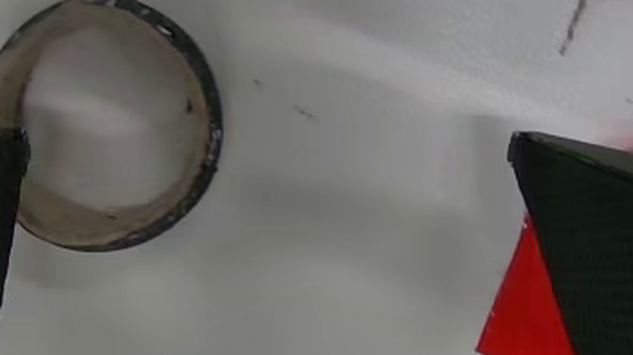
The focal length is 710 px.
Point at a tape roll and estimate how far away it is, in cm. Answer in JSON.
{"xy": [101, 123], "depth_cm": 11.7}
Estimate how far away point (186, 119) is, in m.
0.116
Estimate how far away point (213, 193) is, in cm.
11.6
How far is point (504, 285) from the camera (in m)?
0.113
